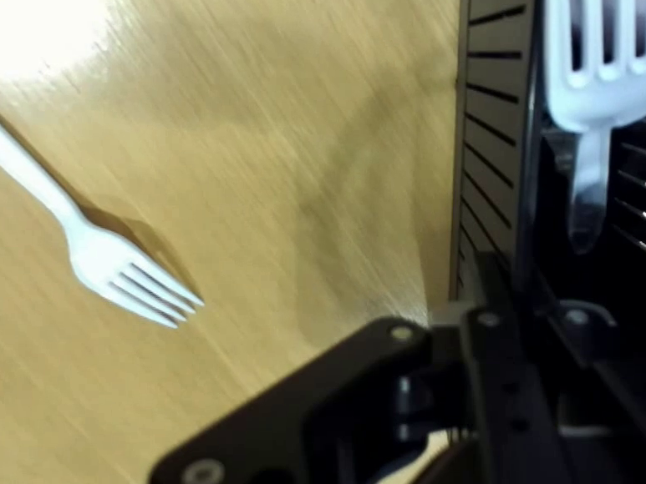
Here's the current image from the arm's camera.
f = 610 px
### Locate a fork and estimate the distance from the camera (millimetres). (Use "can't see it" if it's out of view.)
608,82, 139 mm

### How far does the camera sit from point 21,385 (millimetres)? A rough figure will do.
284 mm.

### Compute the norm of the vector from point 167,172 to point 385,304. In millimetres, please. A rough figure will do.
104 mm.

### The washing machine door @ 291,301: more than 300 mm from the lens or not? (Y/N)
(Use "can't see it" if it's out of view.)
can't see it

